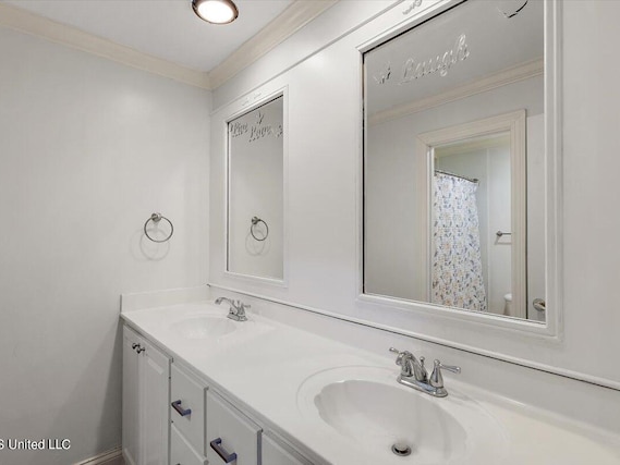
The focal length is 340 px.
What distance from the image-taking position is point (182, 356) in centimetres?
132

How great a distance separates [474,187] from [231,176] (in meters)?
1.61

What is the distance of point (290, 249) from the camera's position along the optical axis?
1.73 meters

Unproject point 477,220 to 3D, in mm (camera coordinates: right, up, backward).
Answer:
(558, 40, -1099)

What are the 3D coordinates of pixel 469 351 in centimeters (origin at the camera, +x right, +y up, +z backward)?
(49, -37, -102)

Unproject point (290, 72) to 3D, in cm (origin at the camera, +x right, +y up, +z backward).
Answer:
(-10, 83, -175)

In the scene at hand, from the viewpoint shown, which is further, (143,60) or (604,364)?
(143,60)

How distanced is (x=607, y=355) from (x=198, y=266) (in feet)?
7.27

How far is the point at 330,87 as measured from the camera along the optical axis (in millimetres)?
1502

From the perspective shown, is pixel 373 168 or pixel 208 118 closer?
pixel 373 168

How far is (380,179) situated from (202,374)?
0.97 m

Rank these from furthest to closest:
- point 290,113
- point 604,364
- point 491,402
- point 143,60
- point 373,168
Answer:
point 143,60
point 290,113
point 373,168
point 491,402
point 604,364

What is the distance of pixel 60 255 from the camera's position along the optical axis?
74.9 inches

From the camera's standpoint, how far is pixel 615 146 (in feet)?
2.53

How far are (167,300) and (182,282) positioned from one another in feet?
0.50

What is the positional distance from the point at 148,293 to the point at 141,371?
56cm

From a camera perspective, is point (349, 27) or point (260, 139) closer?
point (349, 27)

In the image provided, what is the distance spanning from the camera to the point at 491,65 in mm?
1027

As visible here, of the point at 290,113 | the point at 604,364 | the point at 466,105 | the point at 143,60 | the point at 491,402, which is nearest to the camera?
the point at 604,364

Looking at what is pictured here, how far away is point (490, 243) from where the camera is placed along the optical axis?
1062 mm

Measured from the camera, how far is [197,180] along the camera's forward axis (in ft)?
7.93

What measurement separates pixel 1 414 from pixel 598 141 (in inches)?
106

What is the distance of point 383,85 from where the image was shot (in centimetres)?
133
